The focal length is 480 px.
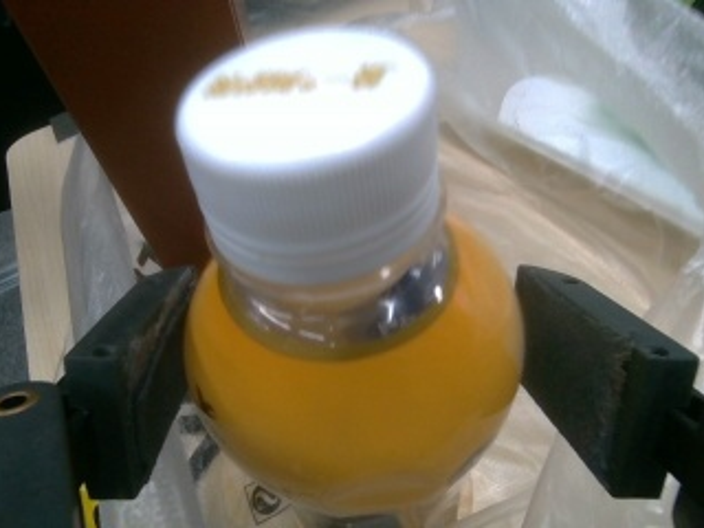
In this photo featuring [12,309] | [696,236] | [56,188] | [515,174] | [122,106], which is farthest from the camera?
[12,309]

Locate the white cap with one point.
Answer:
[309,133]

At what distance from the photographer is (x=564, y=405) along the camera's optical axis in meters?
0.084

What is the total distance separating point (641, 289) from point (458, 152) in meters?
0.126

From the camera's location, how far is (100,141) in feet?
0.401

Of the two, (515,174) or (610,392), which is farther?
(515,174)

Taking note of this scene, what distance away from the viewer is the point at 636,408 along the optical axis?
0.070m

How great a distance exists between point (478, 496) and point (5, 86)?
4.092ft

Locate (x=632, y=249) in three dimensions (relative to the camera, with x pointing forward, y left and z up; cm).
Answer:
(24.8, -13.8, 0.7)

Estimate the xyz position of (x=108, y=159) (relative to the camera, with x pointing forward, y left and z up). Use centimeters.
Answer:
(12.7, 6.7, 2.9)

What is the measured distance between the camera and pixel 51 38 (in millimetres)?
102

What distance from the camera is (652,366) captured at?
0.221 feet

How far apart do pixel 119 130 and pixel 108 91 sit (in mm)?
11

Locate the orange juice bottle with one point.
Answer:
(346, 339)

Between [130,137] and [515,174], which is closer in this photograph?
[130,137]

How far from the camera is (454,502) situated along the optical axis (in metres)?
0.179

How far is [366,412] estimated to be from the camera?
0.210ft

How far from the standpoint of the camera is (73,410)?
0.064m

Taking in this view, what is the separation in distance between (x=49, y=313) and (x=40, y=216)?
89mm
